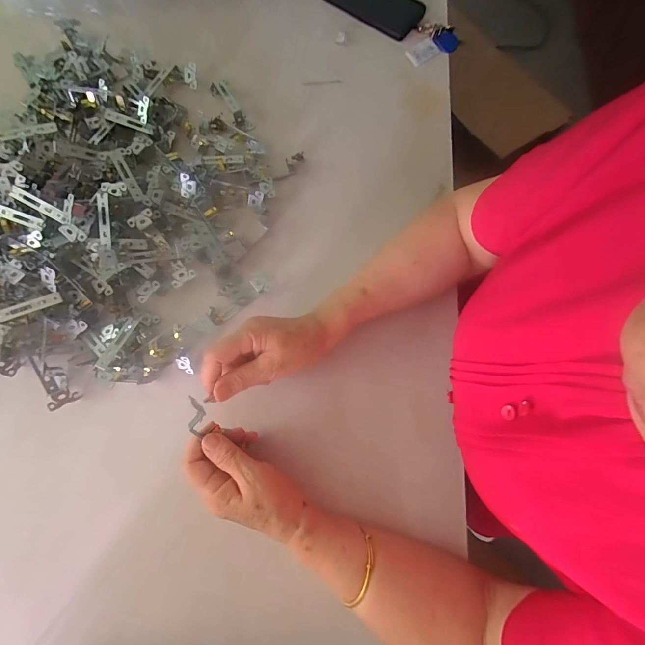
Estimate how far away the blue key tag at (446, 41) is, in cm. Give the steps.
Endpoints: (439, 31), (454, 51)
True size ≈ 3.9 cm
Size in pixels = √((454 - 439)² + (51 - 31)²) = 25 px
Focal length ≈ 320 px
Depth = focal length × true size / size in pixels = 320 × 3.9 / 25 = 49.9 cm
